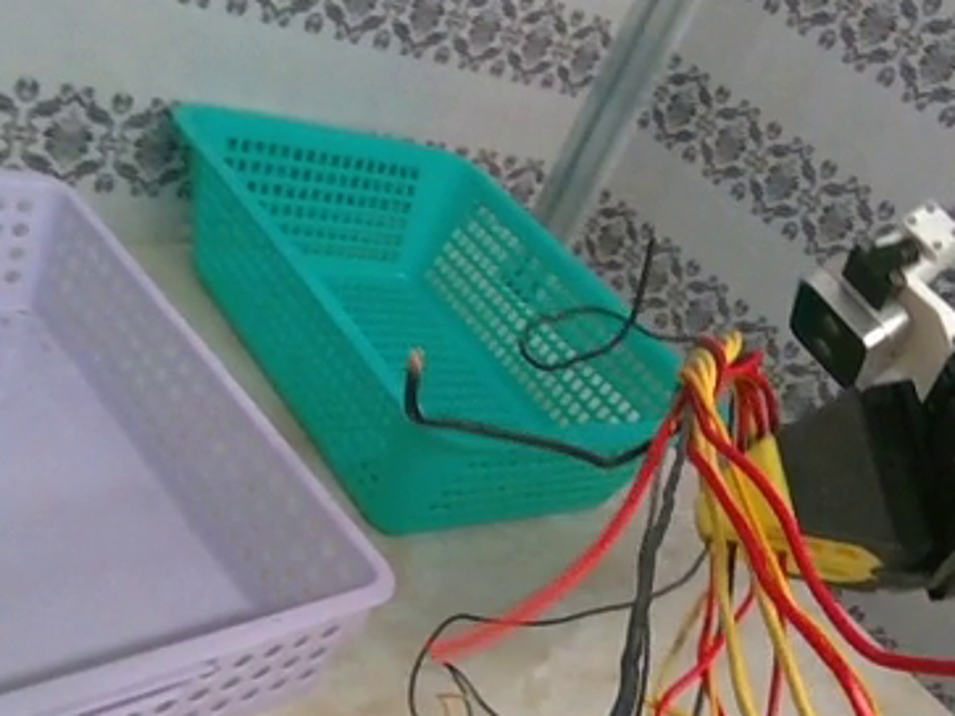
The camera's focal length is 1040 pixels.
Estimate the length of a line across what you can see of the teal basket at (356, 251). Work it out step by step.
Actual span ~ 36.8 cm
Edge pixels: (203, 105), (587, 507)
Span in the image = sqrt((587 - 203)**2 + (507 - 105)**2) = 556 px
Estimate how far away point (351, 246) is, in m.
0.81
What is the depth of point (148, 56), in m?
0.64
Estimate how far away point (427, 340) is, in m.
0.79
